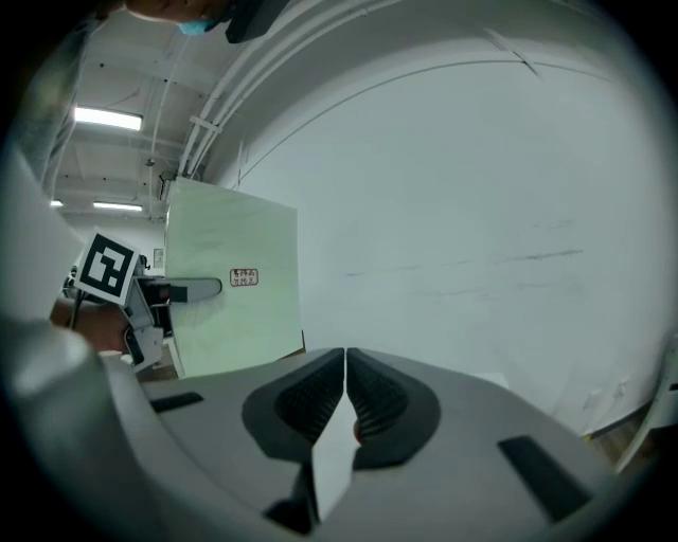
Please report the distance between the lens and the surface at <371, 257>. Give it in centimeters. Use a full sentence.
From the viewpoint of this photo, the surface at <371, 257> is 68.3 centimeters away.
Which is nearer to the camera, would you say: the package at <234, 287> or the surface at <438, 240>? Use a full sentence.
Between the package at <234, 287> and the surface at <438, 240>, the one that comes first in depth is the package at <234, 287>.
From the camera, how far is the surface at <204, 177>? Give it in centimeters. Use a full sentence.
Measured from the camera, the surface at <204, 177> is 236.0 centimeters away.
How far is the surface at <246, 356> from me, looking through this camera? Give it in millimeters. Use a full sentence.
The surface at <246, 356> appears at a camera distance of 246 millimeters.
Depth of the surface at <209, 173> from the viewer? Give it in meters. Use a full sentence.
The z-distance from the camera to the surface at <209, 173> is 2.242 meters.
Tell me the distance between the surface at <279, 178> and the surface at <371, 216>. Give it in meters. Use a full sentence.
distance from the surface at <279, 178> to the surface at <371, 216> is roughly 0.812 meters
